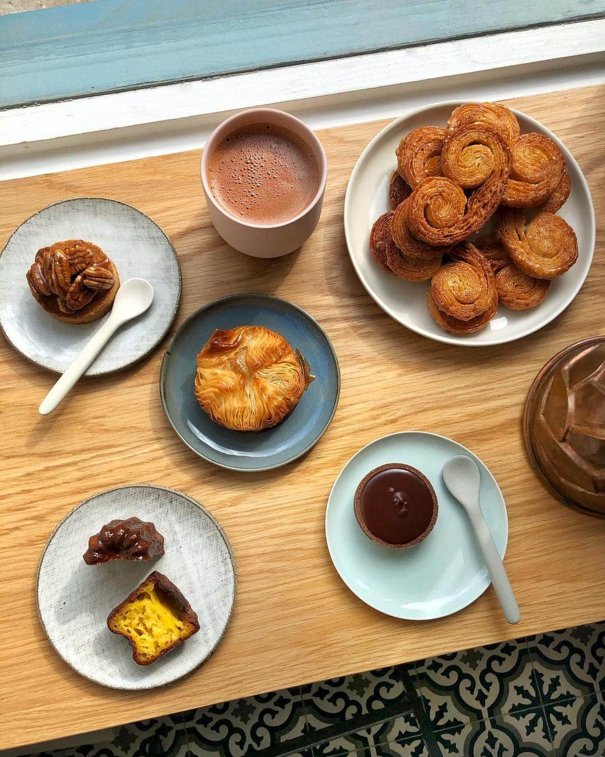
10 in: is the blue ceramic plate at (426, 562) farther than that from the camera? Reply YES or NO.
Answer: YES.
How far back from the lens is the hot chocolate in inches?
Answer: 27.3 in.
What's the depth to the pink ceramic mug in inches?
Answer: 26.7 in.
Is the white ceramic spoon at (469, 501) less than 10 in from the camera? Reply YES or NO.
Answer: NO.
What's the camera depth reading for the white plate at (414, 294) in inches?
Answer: 29.3 in.
